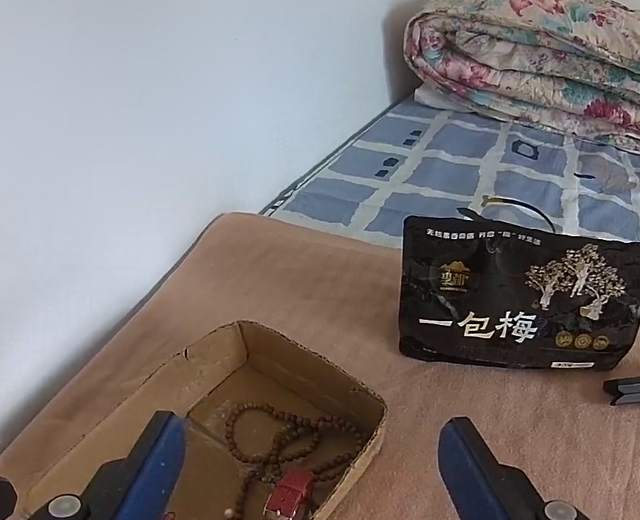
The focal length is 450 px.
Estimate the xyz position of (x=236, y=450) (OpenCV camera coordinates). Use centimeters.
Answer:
(-7.0, 15.9, 35.0)

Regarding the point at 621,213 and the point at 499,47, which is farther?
the point at 499,47

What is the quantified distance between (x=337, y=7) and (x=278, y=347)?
67.0 centimetres

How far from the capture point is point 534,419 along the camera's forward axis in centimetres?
36.0

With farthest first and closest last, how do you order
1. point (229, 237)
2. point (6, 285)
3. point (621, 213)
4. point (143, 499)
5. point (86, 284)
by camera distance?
point (621, 213) > point (229, 237) > point (86, 284) > point (6, 285) > point (143, 499)

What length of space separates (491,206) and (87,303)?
0.57 meters

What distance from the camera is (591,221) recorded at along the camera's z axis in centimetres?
63.1

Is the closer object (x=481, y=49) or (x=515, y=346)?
(x=515, y=346)

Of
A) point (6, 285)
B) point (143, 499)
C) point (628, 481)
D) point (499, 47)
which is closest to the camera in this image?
point (143, 499)

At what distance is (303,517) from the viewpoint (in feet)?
0.93

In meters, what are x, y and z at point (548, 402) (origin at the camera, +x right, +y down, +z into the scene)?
(0.217, 0.130, 0.372)

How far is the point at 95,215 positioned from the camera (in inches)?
17.41

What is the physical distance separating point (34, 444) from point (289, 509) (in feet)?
0.92

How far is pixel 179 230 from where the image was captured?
22.28 inches

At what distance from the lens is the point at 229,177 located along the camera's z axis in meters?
0.63

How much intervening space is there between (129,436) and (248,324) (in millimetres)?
144

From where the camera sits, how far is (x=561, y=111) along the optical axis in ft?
2.92

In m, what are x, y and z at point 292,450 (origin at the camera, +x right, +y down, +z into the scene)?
(-0.023, 0.158, 0.351)

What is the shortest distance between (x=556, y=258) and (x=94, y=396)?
0.46 meters

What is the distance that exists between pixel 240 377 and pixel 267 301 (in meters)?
0.12

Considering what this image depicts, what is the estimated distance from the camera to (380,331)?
18.15 inches

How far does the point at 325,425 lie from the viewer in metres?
0.37
